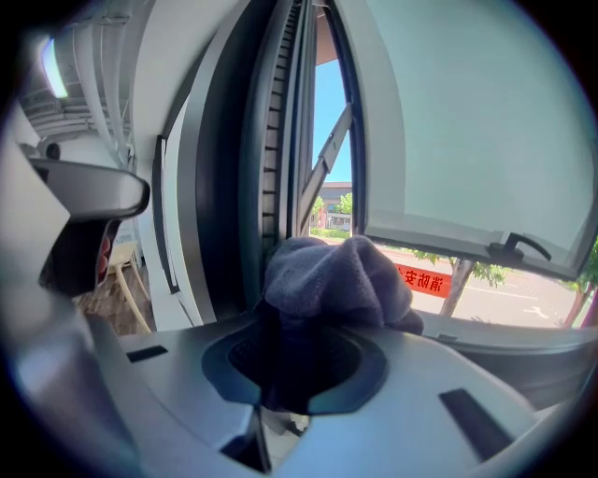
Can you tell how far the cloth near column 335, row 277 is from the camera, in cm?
About 8.0 centimetres.
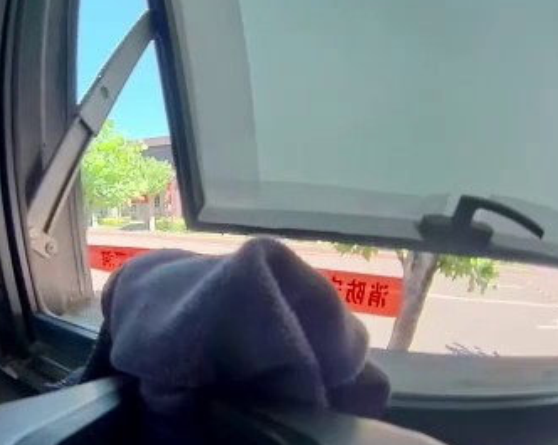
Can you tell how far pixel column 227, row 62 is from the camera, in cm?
About 30.7 centimetres.
